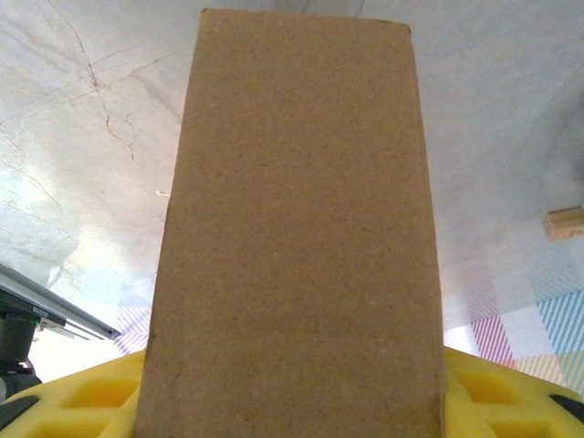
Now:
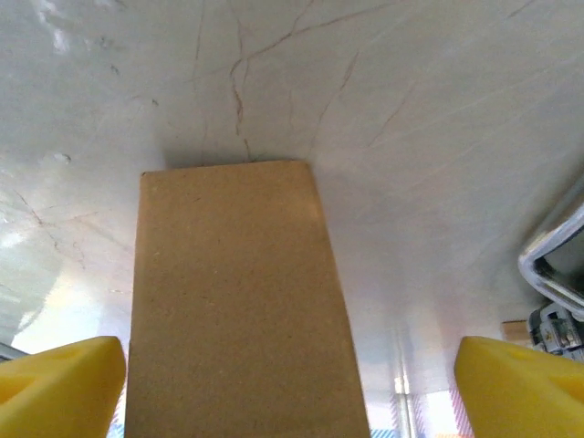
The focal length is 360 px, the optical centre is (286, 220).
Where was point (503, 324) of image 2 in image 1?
[549, 215]
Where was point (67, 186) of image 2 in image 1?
[130, 17]
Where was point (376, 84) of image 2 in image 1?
out of view
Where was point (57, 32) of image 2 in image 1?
out of view
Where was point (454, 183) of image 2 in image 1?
out of view
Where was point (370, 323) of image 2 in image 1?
hidden
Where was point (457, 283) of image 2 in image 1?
[515, 152]
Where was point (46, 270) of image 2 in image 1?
[94, 164]
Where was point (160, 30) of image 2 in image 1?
out of view
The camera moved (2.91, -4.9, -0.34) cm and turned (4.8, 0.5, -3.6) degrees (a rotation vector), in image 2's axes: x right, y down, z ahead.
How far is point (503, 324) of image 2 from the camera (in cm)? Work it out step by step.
In image 1: (549, 215)
Lens distortion: small
Without the rotation = (549, 215) rotated by (-4.8, -0.5, 3.6) degrees = (544, 262)
Disparity in y = 262 - 324 = -62 px
Pixels from centre = 262 - 220 = 42 px
Depth = (focal length × move down - pixels from centre × move ahead) / disparity = (360 × (-4.9) - 42 × (-0.34)) / (-62) = (-1764 - (-14.28)) / (-62) = -1749.72 / (-62) = 28.2 cm
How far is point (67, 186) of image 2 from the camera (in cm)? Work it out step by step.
In image 1: (130, 17)
Lens distortion: small
Without the rotation = (130, 17) rotated by (-4.8, -0.5, 3.6) degrees = (145, 45)
Disparity in y = 45 - 186 = -141 px
Pixels from centre = 45 - 220 = -175 px
Depth = (focal length × move down - pixels from centre × move ahead) / disparity = (360 × (-4.9) - (-175) × (-0.34)) / (-141) = (-1764 - 59.5) / (-141) = -1823.5 / (-141) = 12.9 cm
